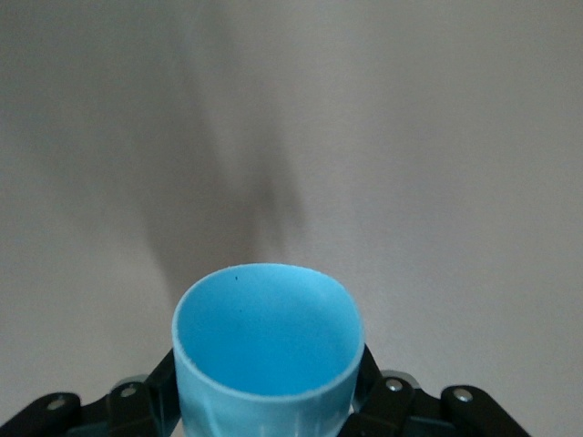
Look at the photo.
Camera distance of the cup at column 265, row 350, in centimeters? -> The cup at column 265, row 350 is at a depth of 17 cm.
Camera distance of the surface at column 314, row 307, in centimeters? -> The surface at column 314, row 307 is at a depth of 16 cm.
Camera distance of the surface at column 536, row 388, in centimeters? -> The surface at column 536, row 388 is at a depth of 26 cm.
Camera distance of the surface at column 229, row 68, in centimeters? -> The surface at column 229, row 68 is at a depth of 21 cm.
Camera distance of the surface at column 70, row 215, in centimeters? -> The surface at column 70, row 215 is at a depth of 21 cm.
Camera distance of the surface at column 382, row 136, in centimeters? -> The surface at column 382, row 136 is at a depth of 22 cm.
